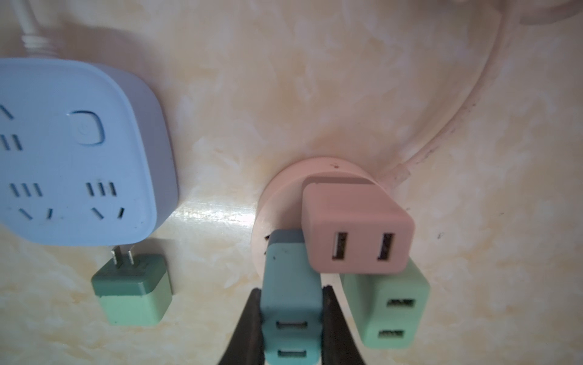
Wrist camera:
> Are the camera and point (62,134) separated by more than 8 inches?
no
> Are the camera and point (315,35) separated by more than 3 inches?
yes
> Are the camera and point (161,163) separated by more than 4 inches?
yes
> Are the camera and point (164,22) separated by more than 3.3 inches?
yes
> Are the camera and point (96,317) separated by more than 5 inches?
yes
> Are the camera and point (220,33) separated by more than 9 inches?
no
